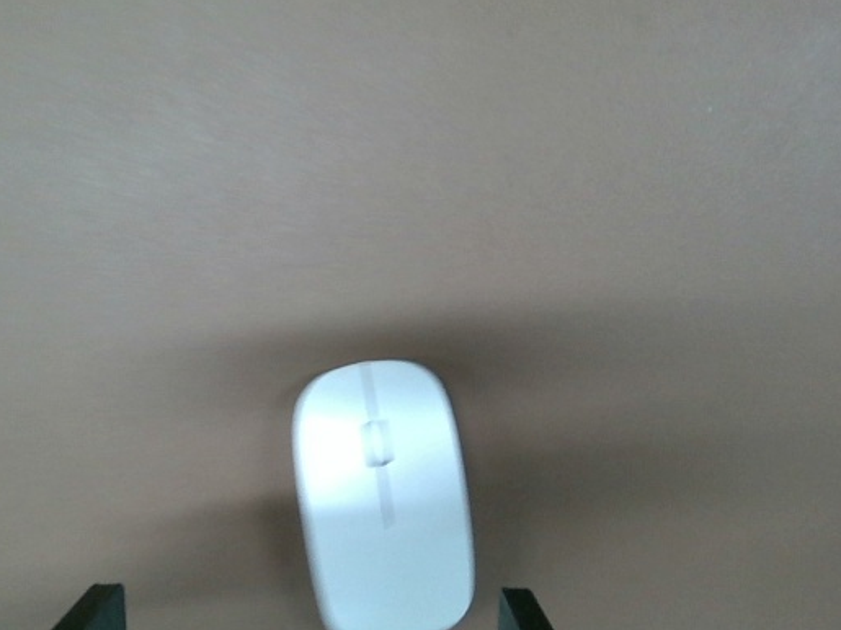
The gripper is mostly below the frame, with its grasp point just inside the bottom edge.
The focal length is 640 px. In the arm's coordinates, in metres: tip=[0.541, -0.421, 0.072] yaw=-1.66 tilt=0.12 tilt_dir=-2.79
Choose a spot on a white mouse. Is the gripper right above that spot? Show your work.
White mouse: at (381, 503)
Going straight down, the gripper lands at: (314, 518)
Offset right in the image ≈ 0.023 m
Offset up in the image ≈ 0.005 m
Image right, in the arm's axes = (cos(yaw), sin(yaw)) = (cos(-1.66), sin(-1.66)) = (-0.089, -0.996)
Image up, in the arm's axes = (-sin(yaw), cos(yaw)) = (0.996, -0.089)
Move = offset right × image right + offset up × image up = 0.023 × (-0.089, -0.996) + 0.005 × (0.996, -0.089) = (0.003, -0.023) m
New position = tip + move = (0.541, -0.421) + (0.003, -0.023) = (0.544, -0.444) m
Length of the move = √(0.003² + (-0.023)²) = 0.023 m
Lined up (within 0.02 m)? 0.023 ≥ 0.02, so no
